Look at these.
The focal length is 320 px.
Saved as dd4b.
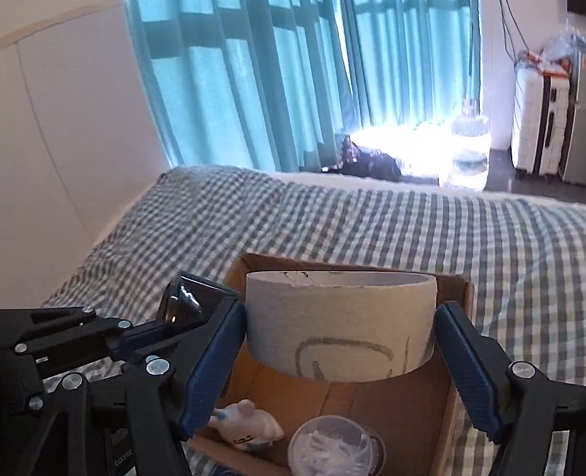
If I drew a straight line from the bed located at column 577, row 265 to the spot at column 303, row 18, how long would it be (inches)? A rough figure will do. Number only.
67

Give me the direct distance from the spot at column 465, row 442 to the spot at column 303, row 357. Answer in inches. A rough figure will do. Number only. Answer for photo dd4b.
9

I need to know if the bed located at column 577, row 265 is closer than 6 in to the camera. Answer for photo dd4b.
no

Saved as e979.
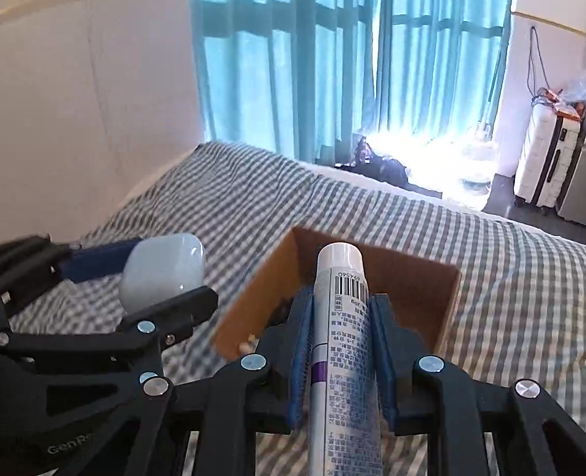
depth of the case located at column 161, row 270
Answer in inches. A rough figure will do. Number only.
6

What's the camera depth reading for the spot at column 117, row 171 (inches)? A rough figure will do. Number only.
30

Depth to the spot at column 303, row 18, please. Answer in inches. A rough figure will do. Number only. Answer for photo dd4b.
56

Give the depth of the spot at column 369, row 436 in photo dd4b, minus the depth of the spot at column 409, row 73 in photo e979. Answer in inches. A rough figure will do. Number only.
-71

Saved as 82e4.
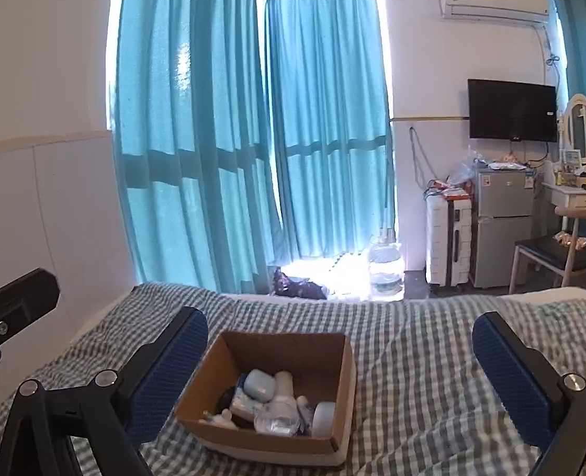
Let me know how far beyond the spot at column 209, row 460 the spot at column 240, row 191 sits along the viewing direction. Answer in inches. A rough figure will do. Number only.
62

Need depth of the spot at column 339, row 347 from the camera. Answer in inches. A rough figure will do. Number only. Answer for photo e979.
4

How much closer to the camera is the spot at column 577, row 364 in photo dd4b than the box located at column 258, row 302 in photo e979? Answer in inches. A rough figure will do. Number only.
8

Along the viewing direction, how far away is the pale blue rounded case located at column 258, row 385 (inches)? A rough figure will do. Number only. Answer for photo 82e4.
18

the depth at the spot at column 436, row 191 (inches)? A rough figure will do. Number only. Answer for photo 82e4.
78

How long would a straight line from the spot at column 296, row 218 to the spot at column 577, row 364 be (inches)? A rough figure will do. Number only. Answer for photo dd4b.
17

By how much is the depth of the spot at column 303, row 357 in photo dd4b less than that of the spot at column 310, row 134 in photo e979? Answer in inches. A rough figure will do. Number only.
62

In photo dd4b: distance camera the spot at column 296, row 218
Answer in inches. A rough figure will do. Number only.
20

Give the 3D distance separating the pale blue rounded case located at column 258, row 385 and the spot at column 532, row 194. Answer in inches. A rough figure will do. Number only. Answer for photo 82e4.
80

